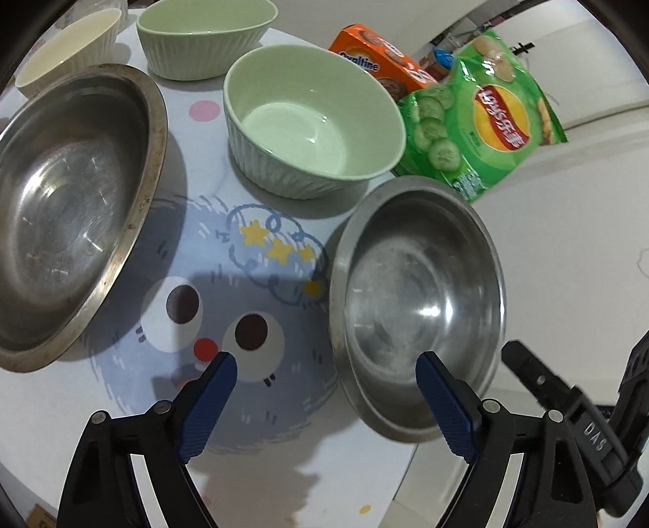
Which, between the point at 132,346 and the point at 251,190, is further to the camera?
the point at 251,190

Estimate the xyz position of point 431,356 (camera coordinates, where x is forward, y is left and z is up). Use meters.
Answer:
(0.093, -0.044, -0.038)

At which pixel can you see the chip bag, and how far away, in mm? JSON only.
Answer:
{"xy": [482, 120], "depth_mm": 161}

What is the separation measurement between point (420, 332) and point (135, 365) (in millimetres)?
222

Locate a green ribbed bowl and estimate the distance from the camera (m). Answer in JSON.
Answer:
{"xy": [313, 120], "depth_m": 0.195}

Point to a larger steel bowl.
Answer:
[66,210]

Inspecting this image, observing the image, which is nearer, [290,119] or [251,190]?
[251,190]

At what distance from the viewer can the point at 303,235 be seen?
0.174m

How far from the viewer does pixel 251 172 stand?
14.7cm

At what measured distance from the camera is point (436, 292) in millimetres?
224

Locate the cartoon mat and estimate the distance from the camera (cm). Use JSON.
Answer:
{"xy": [227, 293], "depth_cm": 14.6}

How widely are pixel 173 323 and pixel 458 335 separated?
0.234 metres

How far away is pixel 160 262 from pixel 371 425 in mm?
155

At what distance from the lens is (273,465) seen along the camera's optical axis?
13.5 cm

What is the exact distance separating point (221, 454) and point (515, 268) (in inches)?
41.68

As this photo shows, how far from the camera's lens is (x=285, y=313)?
6.31 inches

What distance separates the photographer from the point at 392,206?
0.163 meters

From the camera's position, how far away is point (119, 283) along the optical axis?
116 millimetres

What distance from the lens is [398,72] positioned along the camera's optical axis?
0.630 feet

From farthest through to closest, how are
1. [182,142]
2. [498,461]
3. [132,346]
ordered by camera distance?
[182,142] > [132,346] > [498,461]

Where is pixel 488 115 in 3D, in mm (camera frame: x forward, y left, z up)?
(158, -140, 133)
